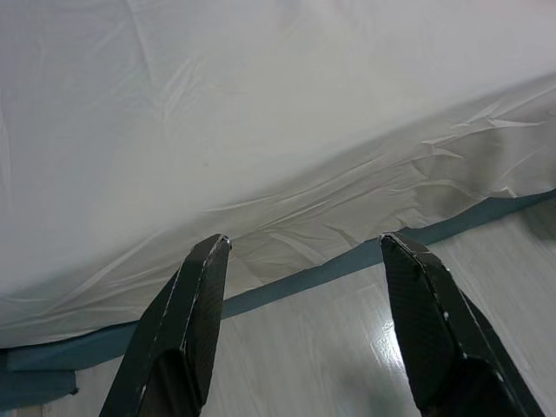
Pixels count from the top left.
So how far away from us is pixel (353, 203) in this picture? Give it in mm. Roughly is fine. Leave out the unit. 404
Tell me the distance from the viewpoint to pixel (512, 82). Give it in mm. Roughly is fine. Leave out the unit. 352
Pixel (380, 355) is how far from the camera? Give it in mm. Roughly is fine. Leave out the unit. 658
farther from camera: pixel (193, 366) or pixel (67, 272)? pixel (67, 272)
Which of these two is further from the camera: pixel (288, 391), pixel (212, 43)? pixel (288, 391)
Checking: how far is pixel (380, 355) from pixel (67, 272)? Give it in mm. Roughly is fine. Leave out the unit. 553
